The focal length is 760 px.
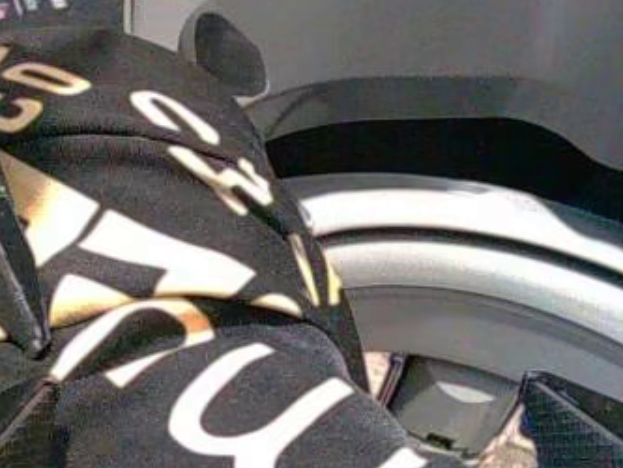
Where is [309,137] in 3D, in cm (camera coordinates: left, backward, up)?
(0.2, -38.1, 4.7)

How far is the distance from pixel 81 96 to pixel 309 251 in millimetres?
64

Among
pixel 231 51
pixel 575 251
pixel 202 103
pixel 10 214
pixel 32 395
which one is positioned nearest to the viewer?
pixel 32 395

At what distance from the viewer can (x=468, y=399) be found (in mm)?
481

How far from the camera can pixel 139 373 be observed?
0.123m

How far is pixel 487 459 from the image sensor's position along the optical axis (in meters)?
0.521

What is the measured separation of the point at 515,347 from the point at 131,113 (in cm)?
33.2

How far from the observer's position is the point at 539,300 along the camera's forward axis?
0.429 metres

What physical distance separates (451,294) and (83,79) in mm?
291

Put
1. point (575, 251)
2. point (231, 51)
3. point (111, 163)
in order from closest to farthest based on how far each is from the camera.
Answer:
point (111, 163)
point (231, 51)
point (575, 251)

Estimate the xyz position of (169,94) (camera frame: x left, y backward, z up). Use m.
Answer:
(0.036, -0.191, 0.035)

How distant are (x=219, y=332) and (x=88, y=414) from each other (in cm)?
3.0

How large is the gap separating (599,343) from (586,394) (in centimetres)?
34.5

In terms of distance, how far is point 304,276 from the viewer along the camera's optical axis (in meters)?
0.168

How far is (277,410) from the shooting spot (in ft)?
0.389

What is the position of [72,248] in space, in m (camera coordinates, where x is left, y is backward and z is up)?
(0.045, -0.138, -0.002)

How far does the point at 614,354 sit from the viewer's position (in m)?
0.424

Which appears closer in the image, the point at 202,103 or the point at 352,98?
the point at 202,103

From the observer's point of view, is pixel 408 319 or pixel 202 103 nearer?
pixel 202 103

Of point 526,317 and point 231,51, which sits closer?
point 231,51

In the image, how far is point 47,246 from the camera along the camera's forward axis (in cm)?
13.6

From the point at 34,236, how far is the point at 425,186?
1.031 ft

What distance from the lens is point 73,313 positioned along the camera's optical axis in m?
0.130
